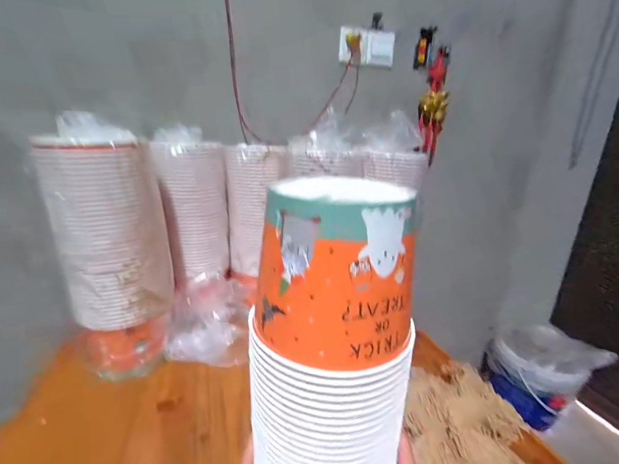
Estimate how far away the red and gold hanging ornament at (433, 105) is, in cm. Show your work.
Edges: (446, 46), (428, 165)
Real span: about 39.5 cm
Span in the image = sqrt((446 - 428)^2 + (165 - 46)^2) = 120 px
Focal length: about 310 px
Distance from the camera = focal length * real span / span in the image = 310 * 39.5 / 120 = 102.0 cm
